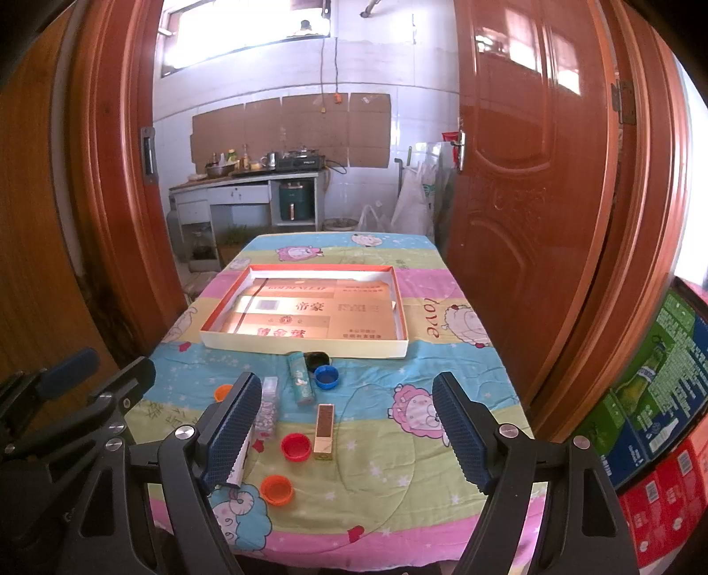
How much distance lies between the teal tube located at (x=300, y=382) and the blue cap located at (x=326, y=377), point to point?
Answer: 1.4 inches.
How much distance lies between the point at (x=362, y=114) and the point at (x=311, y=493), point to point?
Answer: 92.9 inches.
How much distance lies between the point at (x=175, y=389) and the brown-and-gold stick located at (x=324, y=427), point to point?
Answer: 8.3 inches.
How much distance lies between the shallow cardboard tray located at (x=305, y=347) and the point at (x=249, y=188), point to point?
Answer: 67.1 inches.
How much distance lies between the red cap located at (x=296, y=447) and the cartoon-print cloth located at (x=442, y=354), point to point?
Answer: 9.3 inches.
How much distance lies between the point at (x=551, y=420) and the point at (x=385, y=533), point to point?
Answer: 24.1 inches.
